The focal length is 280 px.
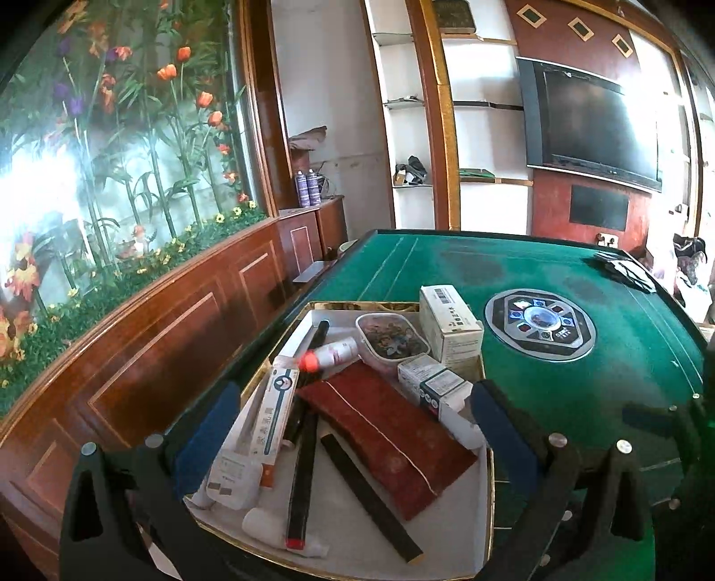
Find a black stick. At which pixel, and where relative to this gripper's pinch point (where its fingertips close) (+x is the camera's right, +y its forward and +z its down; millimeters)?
(304, 474), offset (-42, 62, 109)

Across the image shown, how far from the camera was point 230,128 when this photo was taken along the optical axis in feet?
3.523

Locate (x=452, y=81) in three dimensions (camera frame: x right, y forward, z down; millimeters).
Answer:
(573, 1171, -1296)

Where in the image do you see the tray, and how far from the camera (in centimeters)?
[487, 514], 12.4 centimeters

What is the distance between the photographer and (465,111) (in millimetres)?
1260

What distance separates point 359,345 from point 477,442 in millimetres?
174

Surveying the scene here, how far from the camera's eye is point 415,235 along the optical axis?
2.447 ft

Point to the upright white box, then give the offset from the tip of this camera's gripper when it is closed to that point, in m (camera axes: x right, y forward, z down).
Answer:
[449,324], offset (0.091, 0.124, -0.011)

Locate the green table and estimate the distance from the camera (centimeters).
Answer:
(581, 402), 21.1 centimeters

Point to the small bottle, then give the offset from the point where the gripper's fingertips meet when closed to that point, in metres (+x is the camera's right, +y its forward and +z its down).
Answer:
(333, 353), offset (-0.025, 0.178, 0.026)

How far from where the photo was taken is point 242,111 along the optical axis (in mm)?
1100

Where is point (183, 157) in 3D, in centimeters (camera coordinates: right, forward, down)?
(-72.4, 87.3, -60.2)

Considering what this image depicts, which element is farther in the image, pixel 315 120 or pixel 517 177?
pixel 315 120

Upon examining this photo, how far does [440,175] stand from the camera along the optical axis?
1.452m

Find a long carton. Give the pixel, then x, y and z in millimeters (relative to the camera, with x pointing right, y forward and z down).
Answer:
(275, 425), at (-76, 233, 118)

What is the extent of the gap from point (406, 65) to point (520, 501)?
1.887 metres

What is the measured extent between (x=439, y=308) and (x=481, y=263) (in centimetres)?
33.4

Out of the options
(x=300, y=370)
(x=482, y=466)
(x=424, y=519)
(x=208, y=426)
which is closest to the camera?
(x=208, y=426)

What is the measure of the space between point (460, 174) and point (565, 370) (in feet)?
4.937

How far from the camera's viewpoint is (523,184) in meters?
1.368

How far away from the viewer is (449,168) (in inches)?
56.02

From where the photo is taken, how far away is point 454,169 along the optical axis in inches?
55.98

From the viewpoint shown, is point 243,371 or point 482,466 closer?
point 482,466
